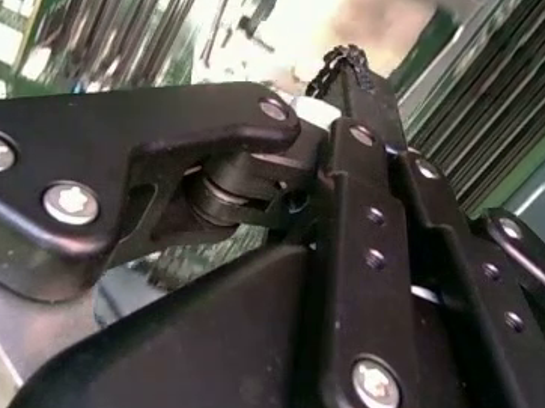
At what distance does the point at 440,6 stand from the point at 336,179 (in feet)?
0.325

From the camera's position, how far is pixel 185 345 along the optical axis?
2.77 inches

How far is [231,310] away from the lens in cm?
7.7

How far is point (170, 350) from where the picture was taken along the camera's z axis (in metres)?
0.069

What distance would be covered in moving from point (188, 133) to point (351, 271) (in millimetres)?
36

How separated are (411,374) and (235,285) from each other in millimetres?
25

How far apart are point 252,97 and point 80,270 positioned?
54 millimetres

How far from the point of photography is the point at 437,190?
0.399ft

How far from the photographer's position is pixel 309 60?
18.7 cm

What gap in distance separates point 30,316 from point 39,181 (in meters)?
0.016

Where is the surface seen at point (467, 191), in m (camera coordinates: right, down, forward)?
(0.073, -0.004, 0.219)

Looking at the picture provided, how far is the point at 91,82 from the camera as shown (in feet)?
0.660

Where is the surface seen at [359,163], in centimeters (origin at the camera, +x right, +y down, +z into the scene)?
(1.7, -0.8, 11.3)

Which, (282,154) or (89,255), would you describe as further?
(282,154)

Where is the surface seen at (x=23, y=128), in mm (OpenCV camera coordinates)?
(-33, -10, 81)

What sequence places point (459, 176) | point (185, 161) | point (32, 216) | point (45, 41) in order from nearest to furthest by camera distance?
point (32, 216), point (185, 161), point (45, 41), point (459, 176)

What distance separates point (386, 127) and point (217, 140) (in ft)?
0.173

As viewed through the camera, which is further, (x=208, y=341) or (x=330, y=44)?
(x=330, y=44)

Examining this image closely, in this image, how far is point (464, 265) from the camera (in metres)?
0.096

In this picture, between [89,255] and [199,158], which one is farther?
[199,158]

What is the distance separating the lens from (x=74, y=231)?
0.237ft

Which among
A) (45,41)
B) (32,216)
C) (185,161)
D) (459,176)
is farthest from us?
(459,176)

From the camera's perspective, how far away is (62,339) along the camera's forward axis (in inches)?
2.93
